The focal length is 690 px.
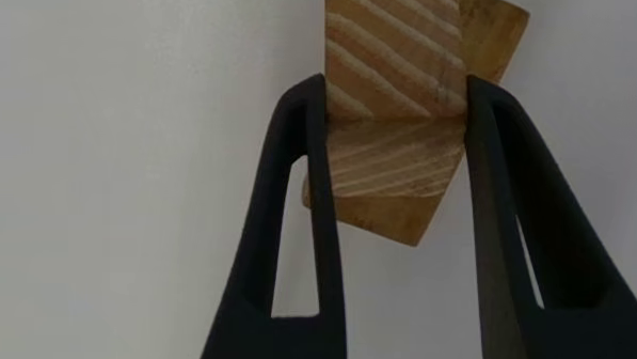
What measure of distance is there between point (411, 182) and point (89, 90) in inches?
3.92

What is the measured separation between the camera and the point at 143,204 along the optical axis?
203mm

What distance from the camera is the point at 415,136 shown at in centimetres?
12.7

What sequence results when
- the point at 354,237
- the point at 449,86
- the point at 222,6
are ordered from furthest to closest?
1. the point at 354,237
2. the point at 222,6
3. the point at 449,86

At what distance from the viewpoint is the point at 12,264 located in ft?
0.69

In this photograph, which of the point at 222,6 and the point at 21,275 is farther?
the point at 21,275

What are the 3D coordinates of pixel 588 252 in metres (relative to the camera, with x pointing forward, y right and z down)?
(0.091, 0.036, 0.010)

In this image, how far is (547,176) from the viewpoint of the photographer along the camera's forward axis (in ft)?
0.34

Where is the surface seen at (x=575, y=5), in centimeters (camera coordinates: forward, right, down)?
(17.9, 6.9, -4.7)

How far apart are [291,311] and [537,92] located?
0.10 m

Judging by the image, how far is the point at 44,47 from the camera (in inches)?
7.35

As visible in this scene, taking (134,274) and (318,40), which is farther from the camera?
(134,274)

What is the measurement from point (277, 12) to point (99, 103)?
0.183ft

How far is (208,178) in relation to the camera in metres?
0.20

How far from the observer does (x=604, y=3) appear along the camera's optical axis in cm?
17.8

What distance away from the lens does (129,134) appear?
0.640 feet
